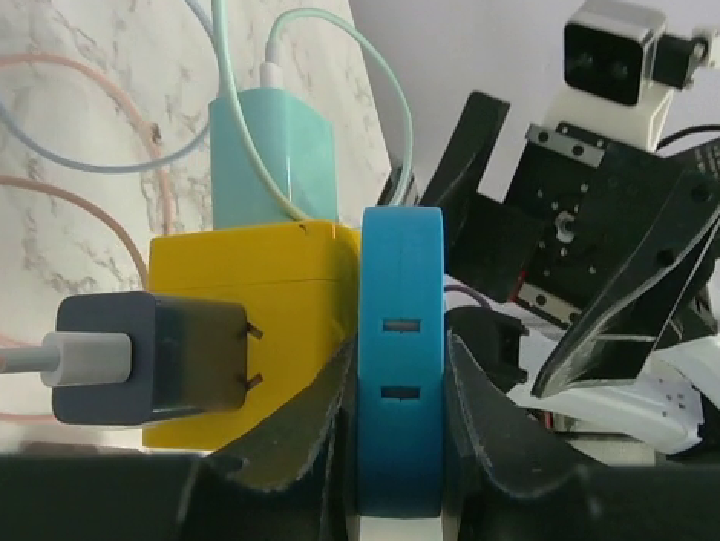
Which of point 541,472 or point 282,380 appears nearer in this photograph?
point 541,472

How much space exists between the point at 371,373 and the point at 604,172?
0.218 meters

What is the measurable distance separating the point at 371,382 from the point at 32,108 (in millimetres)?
220

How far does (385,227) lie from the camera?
0.395 ft

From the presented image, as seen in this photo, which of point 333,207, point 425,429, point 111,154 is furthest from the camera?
point 111,154

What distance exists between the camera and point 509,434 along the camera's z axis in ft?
0.272

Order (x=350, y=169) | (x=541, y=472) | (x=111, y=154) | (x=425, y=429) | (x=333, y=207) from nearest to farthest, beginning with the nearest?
(x=541, y=472) → (x=425, y=429) → (x=333, y=207) → (x=111, y=154) → (x=350, y=169)

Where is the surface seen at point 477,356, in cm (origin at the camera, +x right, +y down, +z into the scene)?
(10.3, 7.5, 52.3)

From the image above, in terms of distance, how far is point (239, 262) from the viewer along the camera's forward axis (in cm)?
16.0

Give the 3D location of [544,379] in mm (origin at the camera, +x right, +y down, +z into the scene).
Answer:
(73, 43, 231)

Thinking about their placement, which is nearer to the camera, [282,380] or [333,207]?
[282,380]

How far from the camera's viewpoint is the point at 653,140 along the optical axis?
0.959 feet

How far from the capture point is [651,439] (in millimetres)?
535

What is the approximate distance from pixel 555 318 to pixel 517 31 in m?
0.448

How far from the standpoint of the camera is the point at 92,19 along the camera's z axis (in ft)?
0.959

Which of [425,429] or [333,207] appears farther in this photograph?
[333,207]

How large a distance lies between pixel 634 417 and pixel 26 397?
1.566ft

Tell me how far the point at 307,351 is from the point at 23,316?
0.158m

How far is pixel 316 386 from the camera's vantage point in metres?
0.107

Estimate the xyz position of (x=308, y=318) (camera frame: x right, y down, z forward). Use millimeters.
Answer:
(-13, 12, 153)

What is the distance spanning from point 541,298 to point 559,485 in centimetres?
28.6

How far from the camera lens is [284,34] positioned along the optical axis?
1.555ft

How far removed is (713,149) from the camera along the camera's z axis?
12.46 inches
